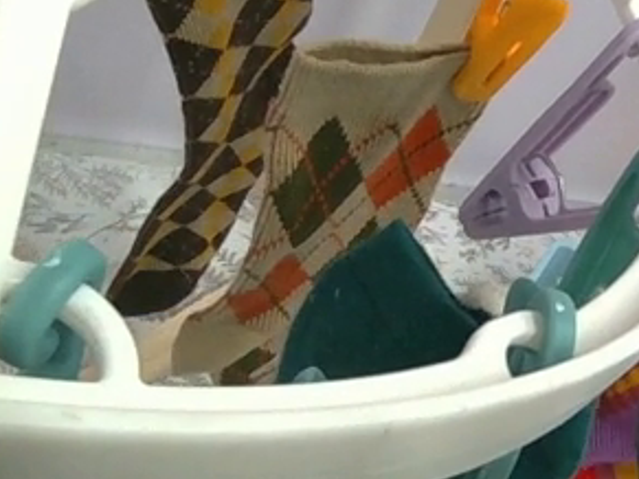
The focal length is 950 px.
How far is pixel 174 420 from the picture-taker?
0.295ft

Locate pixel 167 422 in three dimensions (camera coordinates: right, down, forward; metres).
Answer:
(-0.014, 0.017, 0.089)

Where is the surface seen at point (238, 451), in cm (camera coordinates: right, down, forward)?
(-0.8, 2.1, 9.4)

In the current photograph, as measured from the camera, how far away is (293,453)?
0.098m

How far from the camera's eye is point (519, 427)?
0.120m

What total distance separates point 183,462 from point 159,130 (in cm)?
64.8

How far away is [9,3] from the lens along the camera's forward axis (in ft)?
0.403

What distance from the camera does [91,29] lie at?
65.2 centimetres

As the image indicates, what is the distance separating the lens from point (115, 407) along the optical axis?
8.8cm

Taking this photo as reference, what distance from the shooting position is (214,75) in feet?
1.272

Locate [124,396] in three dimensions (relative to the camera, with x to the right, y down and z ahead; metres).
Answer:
(-0.018, 0.015, 0.089)

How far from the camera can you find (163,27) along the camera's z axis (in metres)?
0.367

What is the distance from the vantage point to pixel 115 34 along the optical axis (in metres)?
0.657
